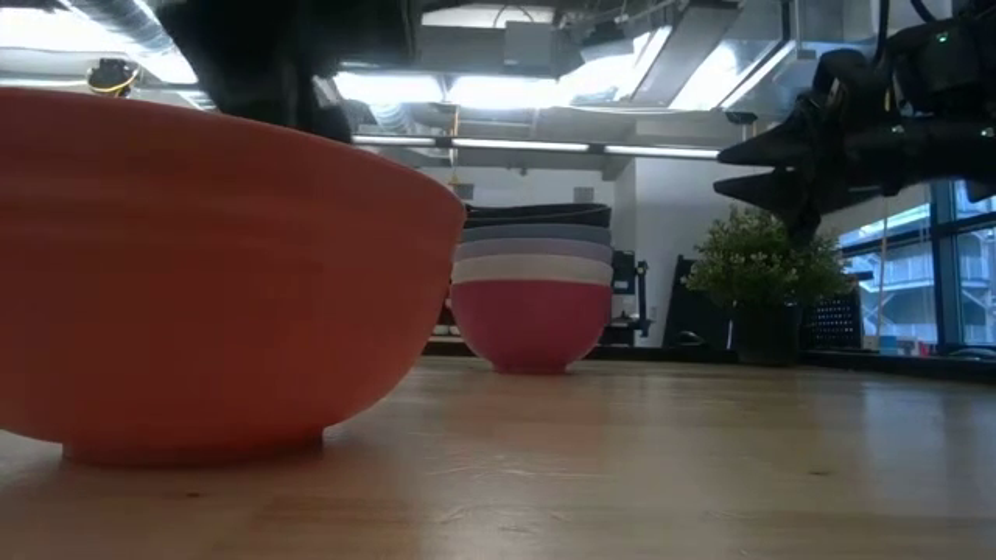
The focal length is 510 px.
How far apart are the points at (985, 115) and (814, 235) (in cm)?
14.8
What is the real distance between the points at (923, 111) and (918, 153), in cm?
7.0
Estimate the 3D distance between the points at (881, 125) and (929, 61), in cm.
6.4
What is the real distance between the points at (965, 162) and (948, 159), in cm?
1.4
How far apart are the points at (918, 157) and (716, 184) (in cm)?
15.2
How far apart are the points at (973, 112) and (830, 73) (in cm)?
13.5
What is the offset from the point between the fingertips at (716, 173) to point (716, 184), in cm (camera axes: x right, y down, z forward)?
0.6, 0.7, 1.4
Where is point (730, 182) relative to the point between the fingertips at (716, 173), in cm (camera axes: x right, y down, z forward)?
1.8, 0.6, 1.1
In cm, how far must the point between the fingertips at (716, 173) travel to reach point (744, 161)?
3.2
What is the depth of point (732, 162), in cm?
44.8
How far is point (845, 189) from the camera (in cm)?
43.8
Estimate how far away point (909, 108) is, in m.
0.458
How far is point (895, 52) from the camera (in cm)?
44.4
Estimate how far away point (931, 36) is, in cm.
42.1
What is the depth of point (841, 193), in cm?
44.3
